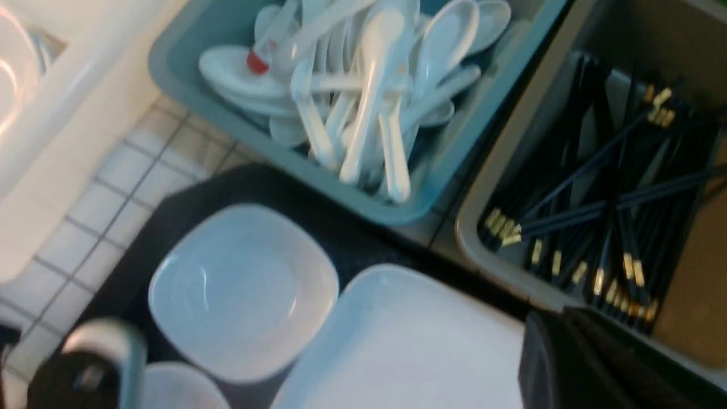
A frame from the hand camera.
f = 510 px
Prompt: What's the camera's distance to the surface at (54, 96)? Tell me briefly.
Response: The estimated depth of the surface at (54, 96) from the camera is 11.4 in.

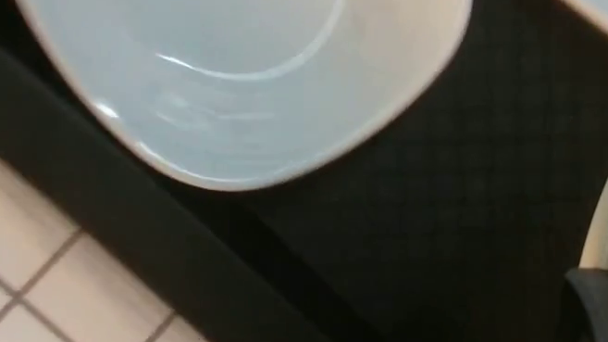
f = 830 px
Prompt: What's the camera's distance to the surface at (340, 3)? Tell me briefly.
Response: The estimated depth of the surface at (340, 3) from the camera is 10.4 in.

